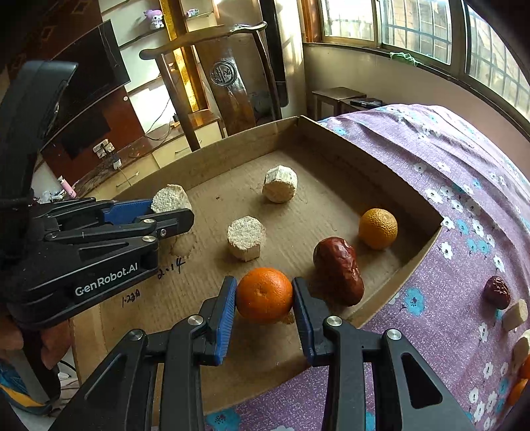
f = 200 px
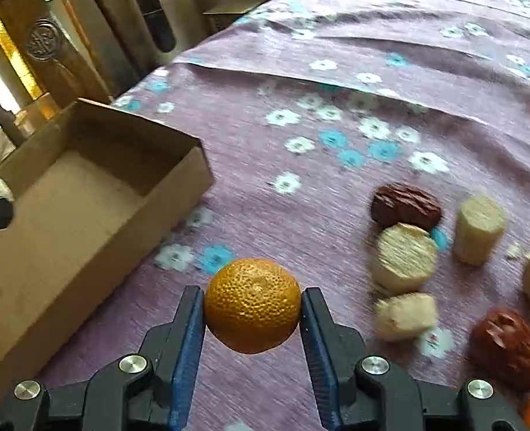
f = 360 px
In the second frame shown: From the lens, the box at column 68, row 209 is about 0.27 m away.
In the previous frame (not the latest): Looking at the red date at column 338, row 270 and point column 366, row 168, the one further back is point column 366, row 168.
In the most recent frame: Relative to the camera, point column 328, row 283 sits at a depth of 0.19 m.
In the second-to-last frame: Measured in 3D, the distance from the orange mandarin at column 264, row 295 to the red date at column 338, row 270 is 0.05 m.
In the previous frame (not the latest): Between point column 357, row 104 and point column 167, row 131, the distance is 1.48 m.
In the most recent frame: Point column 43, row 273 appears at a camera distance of 0.23 m.
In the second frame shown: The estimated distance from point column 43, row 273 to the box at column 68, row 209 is 0.06 m.
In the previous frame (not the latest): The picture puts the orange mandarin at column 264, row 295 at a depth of 0.10 m.
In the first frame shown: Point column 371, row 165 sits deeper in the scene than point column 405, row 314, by 0.05 m.
